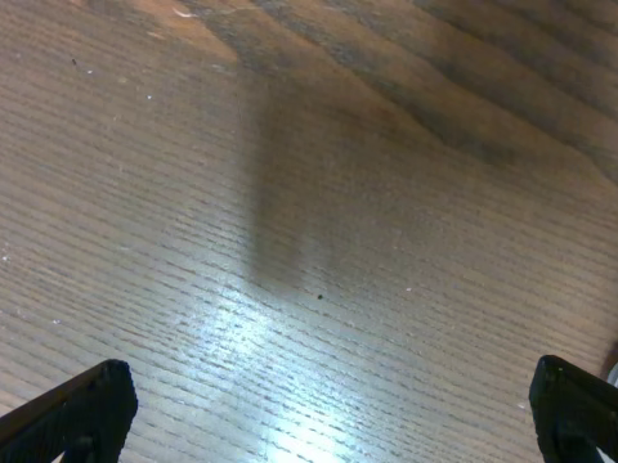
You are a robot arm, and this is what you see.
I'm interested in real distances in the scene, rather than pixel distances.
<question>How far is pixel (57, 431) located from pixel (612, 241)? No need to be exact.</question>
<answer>18 cm</answer>
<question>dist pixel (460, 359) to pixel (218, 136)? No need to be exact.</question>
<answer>13 cm</answer>
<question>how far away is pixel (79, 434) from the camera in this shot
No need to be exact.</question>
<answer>8 cm</answer>
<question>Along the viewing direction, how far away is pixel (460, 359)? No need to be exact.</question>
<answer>16 cm</answer>
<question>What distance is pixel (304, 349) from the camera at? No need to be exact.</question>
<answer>16 cm</answer>
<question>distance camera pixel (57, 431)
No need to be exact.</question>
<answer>7 cm</answer>
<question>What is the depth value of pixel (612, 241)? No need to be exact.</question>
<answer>15 cm</answer>
